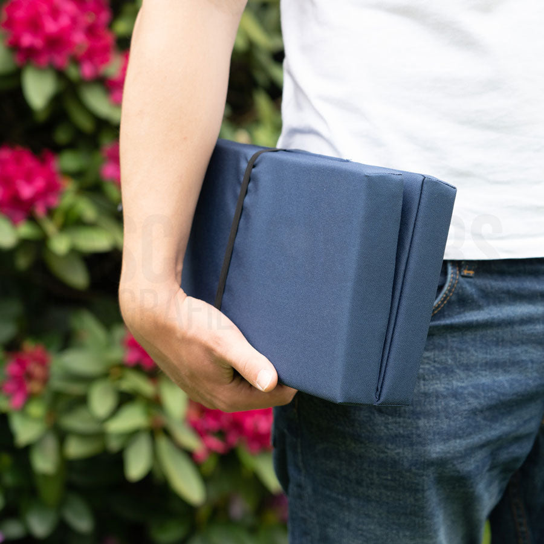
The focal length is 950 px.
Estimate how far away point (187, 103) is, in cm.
78.9
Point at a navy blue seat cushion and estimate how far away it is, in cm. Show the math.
Position in the image: (324, 266)
Edge pixels: (210, 160), (420, 358)
Apparent span = √((420 − 210)² + (358 − 160)²) = 289 px
Actual span ≈ 22.3 cm
Depth = focal length × actual span ÷ apparent span = 950 × 22.3 ÷ 289 = 73.3 cm
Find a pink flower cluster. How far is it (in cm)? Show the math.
Position in the image: (229, 429)
Edge pixels: (187, 422), (270, 431)
Apparent span = √((270 − 187)² + (431 − 422)²) = 83 px
Actual span ≈ 12.7 cm
Depth = focal length × actual span ÷ apparent span = 950 × 12.7 ÷ 83 = 145.4 cm
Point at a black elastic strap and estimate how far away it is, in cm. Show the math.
Position in the image: (235, 225)
Edge pixels: (214, 306), (259, 150)
Apparent span = √((259 − 214)² + (306 − 150)²) = 162 px
Actual span ≈ 14.1 cm
Depth = focal length × actual span ÷ apparent span = 950 × 14.1 ÷ 162 = 82.7 cm
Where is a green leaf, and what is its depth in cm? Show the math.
Position in the image: (180, 471)
Edge pixels: (158, 436), (201, 504)
Apparent span = √((201 − 158)² + (504 − 436)²) = 80 px
Actual span ≈ 11.9 cm
Depth = focal length × actual span ÷ apparent span = 950 × 11.9 ÷ 80 = 141.3 cm
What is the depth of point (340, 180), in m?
0.71
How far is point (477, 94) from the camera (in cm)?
76.8
